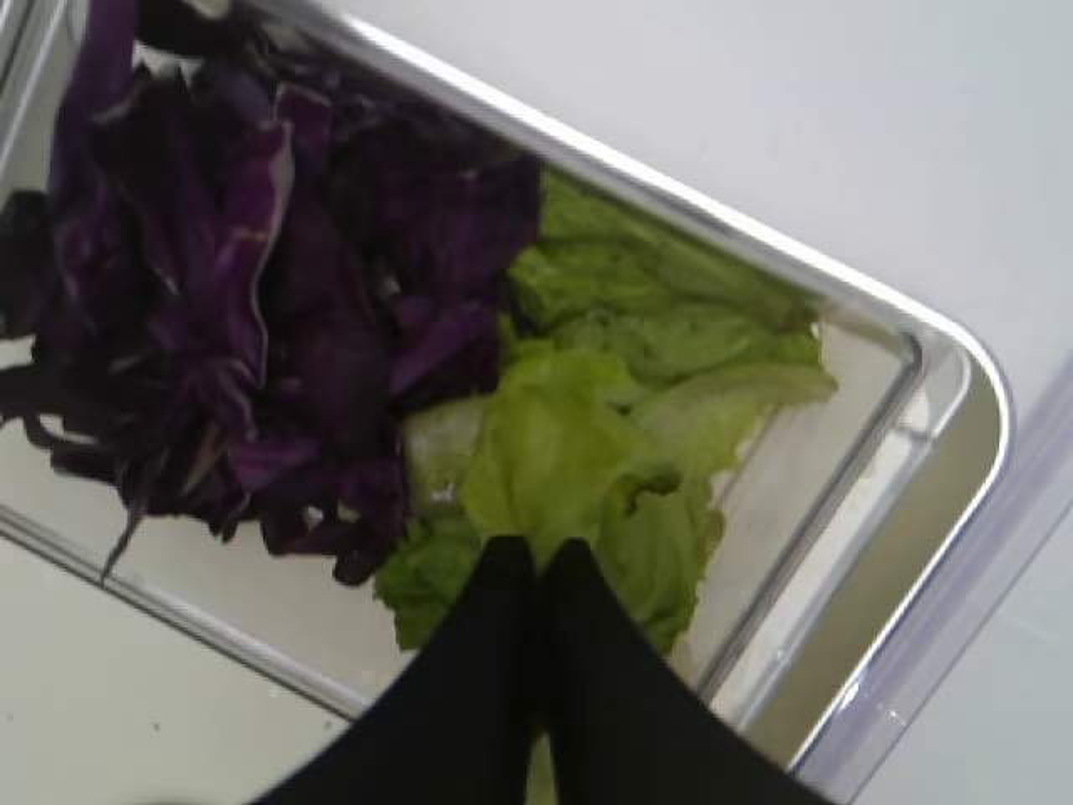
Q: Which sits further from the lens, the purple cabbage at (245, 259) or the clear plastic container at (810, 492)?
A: clear plastic container
